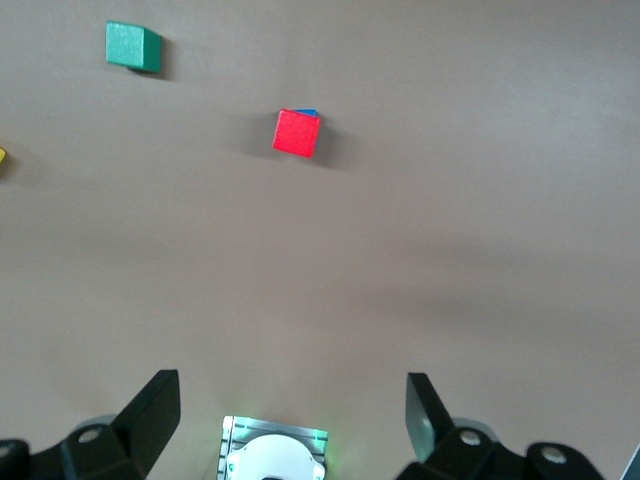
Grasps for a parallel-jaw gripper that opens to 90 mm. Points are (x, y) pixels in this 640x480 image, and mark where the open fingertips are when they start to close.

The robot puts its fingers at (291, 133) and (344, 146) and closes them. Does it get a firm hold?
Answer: No

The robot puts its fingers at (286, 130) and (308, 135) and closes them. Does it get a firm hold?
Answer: No

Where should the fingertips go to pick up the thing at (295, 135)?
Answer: [[271, 126], [324, 139]]

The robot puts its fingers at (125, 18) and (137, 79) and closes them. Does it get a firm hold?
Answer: Yes

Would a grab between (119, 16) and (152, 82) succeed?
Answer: Yes

